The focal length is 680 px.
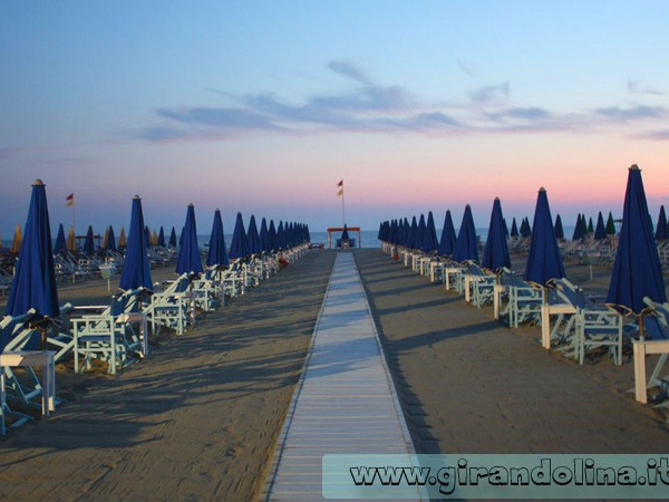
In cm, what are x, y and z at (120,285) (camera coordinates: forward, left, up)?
(1014, 317, -50)

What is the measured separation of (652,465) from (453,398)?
7.29 feet

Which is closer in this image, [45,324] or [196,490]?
[196,490]

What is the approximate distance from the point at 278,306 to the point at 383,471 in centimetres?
1070

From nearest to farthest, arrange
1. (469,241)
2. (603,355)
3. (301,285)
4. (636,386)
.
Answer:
(636,386)
(603,355)
(469,241)
(301,285)

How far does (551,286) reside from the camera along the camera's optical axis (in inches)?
392

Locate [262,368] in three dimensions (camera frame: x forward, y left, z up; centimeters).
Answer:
(840, 88, -144)

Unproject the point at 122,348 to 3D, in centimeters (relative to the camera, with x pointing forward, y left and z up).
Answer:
(881, 273, -125)

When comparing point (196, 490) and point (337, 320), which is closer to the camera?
point (196, 490)

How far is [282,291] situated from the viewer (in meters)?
18.8

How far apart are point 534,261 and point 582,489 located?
19.7 feet

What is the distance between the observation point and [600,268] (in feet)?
81.1

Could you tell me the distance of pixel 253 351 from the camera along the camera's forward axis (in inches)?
377

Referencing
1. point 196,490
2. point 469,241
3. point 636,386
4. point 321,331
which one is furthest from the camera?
point 469,241

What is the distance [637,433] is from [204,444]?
3.46m

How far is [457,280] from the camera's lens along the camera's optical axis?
1738 cm

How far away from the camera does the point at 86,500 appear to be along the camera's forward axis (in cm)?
434

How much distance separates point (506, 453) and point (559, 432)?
73cm

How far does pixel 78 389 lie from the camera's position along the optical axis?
7.37 m

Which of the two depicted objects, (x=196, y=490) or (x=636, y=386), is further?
(x=636, y=386)

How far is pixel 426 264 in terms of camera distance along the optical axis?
2386 centimetres

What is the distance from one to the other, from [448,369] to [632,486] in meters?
3.77

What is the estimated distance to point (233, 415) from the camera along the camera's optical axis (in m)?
6.31
